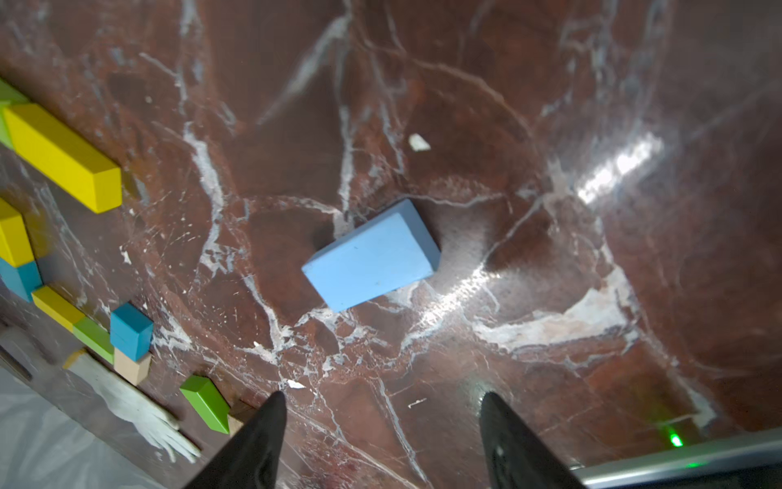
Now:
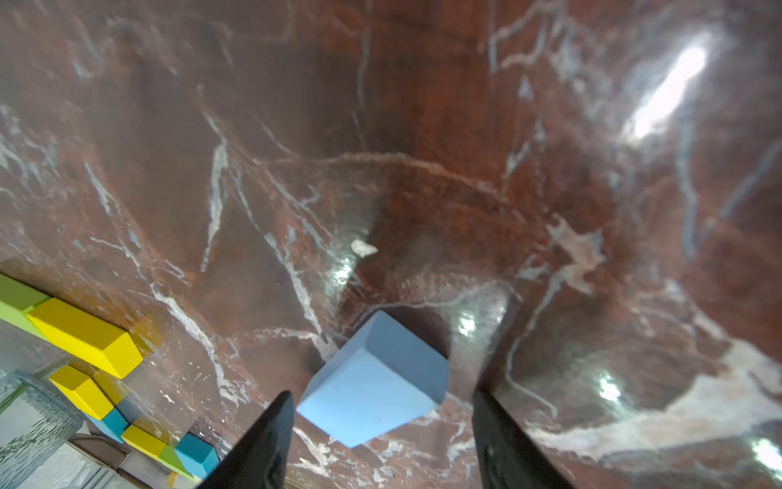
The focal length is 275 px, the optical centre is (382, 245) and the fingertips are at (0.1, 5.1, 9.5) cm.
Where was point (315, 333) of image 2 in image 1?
[339, 210]
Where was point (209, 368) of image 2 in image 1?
[204, 228]
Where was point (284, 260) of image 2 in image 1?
[347, 135]
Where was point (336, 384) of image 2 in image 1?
[355, 245]
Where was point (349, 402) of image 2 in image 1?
[359, 262]
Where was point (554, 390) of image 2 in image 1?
[503, 289]
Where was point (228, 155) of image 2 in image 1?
[346, 29]
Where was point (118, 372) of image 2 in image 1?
[97, 205]
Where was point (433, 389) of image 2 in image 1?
[431, 260]
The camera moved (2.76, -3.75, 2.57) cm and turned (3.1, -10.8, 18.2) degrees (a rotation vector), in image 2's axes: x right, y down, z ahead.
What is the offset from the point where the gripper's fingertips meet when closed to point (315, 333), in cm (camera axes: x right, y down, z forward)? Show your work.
In image 1: (339, 210)
Lens distortion: small, but non-square pixels can throw off triangulation
Depth by eye ≈ 10.7 cm
Right of the camera ≈ -2.6 cm
Down from the camera ≈ 3.2 cm
Offset = (right, down, depth) - fingertips = (-2.6, 3.2, 10.7) - (0.1, 5.1, 9.5) = (-2.7, -1.9, 1.2) cm
Between the fingers? no
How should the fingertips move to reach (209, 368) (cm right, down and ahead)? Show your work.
In image 1: (204, 228)
Lens distortion: small, but non-square pixels can throw off triangulation
Depth by eye ≈ 15.9 cm
Right of the camera ≈ -10.0 cm
Down from the camera ≈ 6.6 cm
Offset = (right, down, depth) - fingertips = (-10.0, 6.6, 15.9) - (0.1, 5.1, 9.5) = (-10.1, 1.5, 6.4) cm
Between the fingers? no
